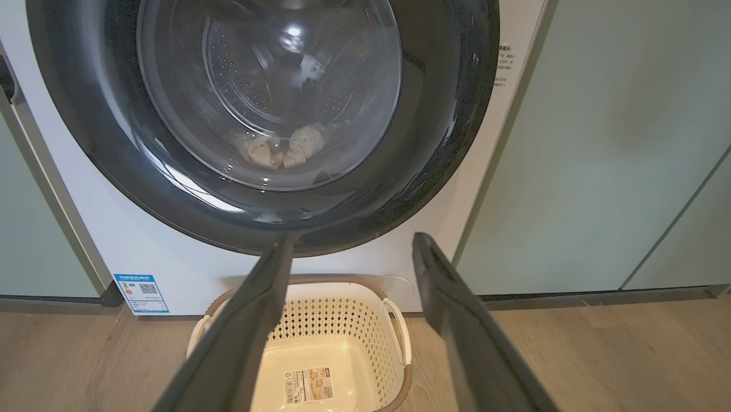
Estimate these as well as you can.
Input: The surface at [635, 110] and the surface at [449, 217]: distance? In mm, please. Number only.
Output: 292
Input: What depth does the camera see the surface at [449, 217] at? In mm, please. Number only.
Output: 507
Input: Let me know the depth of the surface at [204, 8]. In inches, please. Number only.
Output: 12.7
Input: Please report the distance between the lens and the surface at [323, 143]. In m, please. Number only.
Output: 0.420
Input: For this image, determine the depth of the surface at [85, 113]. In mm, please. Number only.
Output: 322
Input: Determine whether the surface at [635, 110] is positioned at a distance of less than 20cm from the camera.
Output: no
